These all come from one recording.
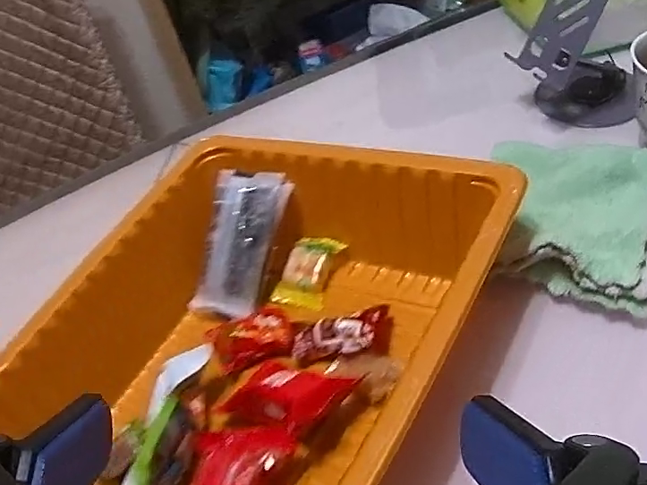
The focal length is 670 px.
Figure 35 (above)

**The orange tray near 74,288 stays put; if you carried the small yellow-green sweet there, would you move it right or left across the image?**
left

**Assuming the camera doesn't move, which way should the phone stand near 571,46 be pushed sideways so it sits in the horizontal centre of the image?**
left

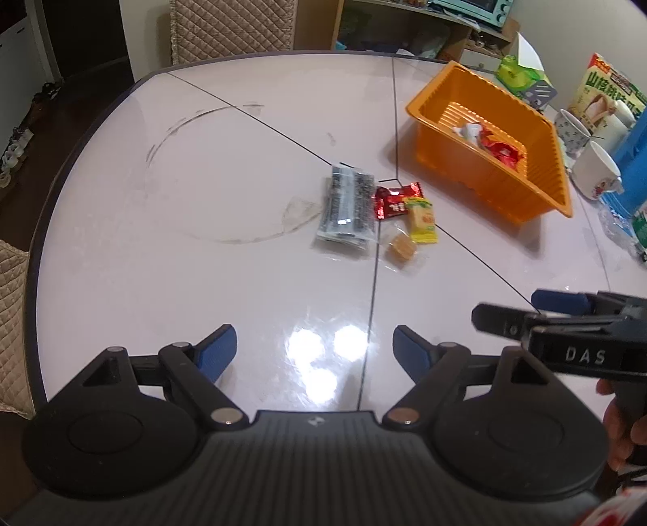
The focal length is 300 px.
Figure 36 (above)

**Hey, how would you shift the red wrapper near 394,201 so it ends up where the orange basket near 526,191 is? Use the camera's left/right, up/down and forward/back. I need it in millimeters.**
right by 148 millimetres, up by 17 millimetres and back by 15 millimetres

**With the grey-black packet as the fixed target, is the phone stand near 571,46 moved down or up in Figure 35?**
down

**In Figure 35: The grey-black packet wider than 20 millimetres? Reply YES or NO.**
YES

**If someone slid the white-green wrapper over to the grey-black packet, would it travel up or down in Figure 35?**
up

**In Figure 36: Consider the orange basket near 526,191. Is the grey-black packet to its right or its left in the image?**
left

